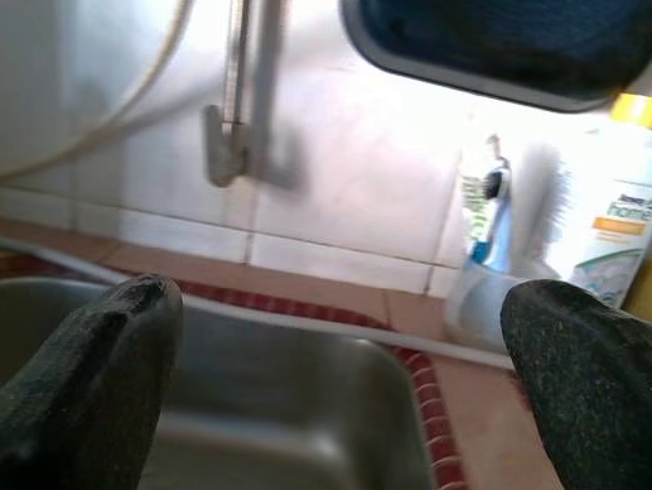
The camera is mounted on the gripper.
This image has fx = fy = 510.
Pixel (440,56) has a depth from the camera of 43 centimetres.
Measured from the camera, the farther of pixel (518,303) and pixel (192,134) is pixel (192,134).
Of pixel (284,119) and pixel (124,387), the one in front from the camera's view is pixel (124,387).
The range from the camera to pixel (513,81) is 44 centimetres.
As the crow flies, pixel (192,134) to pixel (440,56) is 24 centimetres.
